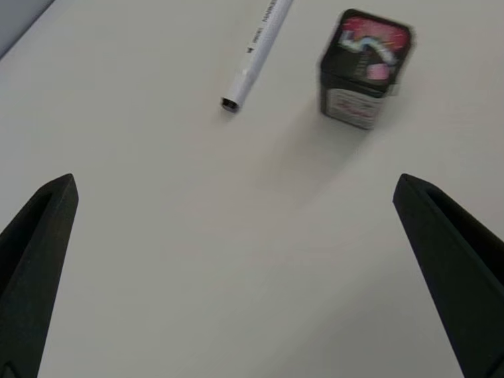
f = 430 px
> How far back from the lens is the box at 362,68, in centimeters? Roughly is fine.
24 centimeters
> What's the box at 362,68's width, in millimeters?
44 millimeters
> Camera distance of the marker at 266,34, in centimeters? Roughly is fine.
33 centimeters
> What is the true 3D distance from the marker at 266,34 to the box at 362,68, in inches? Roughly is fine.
5 inches
